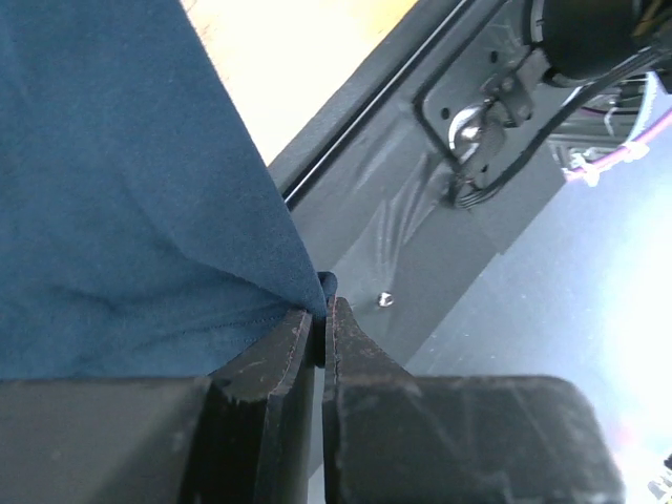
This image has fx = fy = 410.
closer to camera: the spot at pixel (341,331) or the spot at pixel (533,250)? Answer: Closer: the spot at pixel (341,331)
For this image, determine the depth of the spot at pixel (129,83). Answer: Its depth is about 13.4 cm.
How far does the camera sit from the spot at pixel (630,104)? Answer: It's 27.2 cm away.
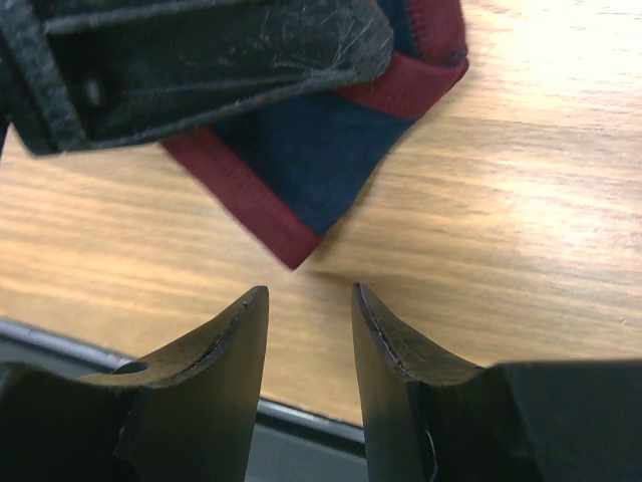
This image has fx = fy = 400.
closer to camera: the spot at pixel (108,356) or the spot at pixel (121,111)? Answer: Closer: the spot at pixel (121,111)
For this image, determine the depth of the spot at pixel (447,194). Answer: Its depth is about 14.2 cm.
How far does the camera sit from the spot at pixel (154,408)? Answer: It's 5.2 cm away.
